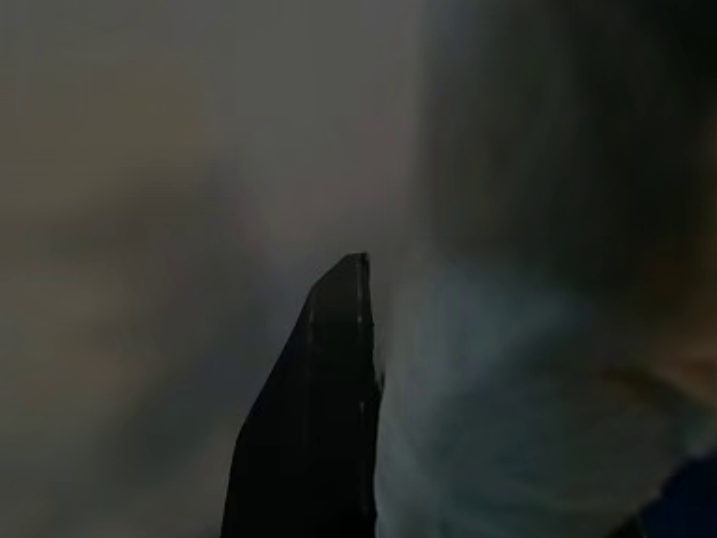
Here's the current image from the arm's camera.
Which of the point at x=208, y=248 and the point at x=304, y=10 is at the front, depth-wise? point at x=304, y=10
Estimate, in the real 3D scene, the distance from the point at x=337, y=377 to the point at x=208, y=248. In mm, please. 246
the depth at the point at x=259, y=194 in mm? 304
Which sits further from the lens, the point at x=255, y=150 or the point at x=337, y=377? point at x=255, y=150
